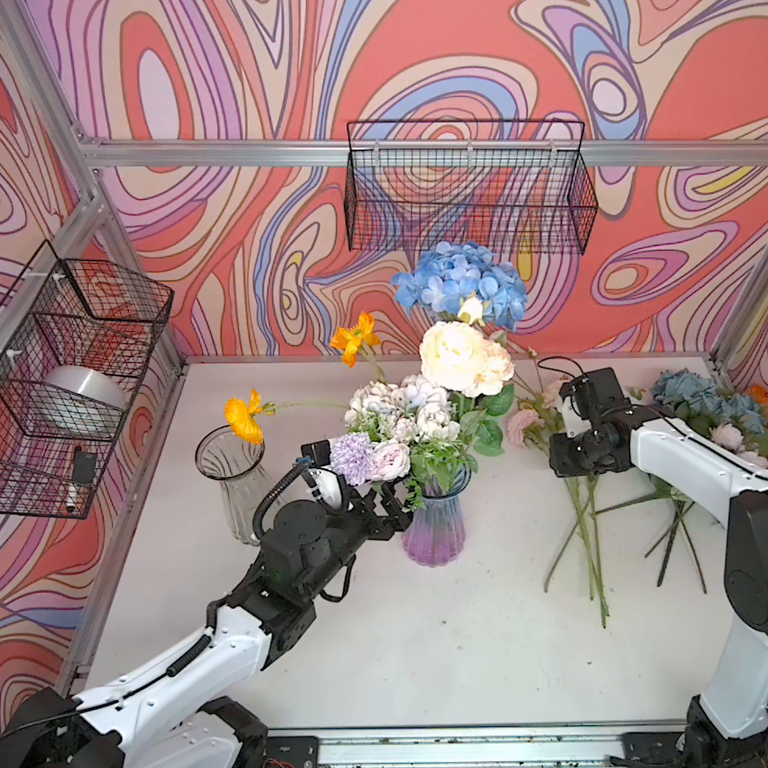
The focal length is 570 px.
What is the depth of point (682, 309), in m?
1.207
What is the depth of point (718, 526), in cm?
97.0
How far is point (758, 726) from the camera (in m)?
0.631
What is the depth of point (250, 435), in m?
0.732
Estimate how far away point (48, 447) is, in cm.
76.3
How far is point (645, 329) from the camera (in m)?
1.253
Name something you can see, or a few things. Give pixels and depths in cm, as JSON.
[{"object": "clear ribbed glass vase", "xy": [236, 460], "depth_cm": 84.6}, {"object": "cream rose flower stem", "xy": [463, 362], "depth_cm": 63.8}, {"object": "blue purple glass vase", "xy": [434, 535], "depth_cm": 88.2}, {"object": "orange poppy flower stem", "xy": [354, 340], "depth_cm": 69.6}, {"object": "blue hydrangea flower stem", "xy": [447, 275], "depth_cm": 68.8}, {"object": "white purple mixed bouquet", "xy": [403, 431], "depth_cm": 70.3}]
